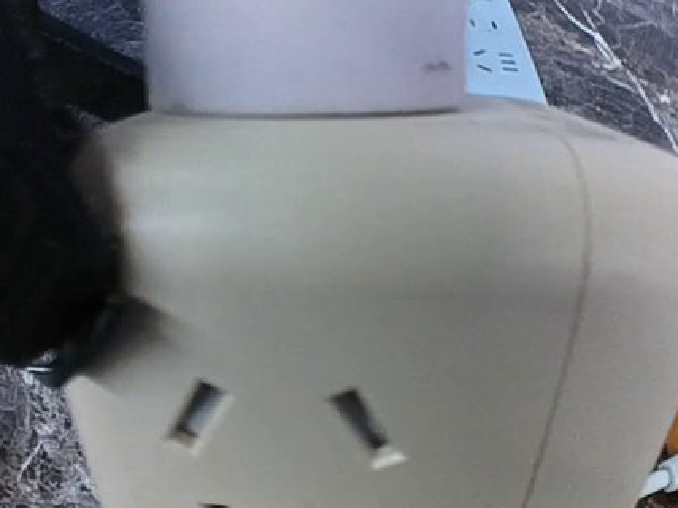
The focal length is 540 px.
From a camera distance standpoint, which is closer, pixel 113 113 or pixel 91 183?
pixel 91 183

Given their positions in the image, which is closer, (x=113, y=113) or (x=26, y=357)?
(x=26, y=357)

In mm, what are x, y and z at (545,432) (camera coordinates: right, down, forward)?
(17, 14, 40)

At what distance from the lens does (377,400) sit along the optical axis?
39mm

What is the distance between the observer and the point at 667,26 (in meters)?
0.340

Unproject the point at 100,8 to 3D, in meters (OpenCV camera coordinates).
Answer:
(-0.174, -0.180, 0.346)

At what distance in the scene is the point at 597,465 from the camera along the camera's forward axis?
0.042 metres

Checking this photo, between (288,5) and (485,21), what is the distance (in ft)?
0.918

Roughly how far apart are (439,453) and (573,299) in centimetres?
1.6

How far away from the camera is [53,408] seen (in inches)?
7.65

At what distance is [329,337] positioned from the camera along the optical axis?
37 millimetres

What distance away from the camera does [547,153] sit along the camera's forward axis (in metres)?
0.036

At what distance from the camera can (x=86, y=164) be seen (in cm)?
3.6

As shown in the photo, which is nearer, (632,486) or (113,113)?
(632,486)

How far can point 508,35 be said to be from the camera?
0.276 metres

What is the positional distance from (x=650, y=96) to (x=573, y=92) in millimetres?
57

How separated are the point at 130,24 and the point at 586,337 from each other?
37.3cm

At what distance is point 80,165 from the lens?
1.40 inches

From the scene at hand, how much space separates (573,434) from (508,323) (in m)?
0.013

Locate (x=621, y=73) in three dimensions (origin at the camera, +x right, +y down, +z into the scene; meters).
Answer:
(0.181, -0.116, 0.304)
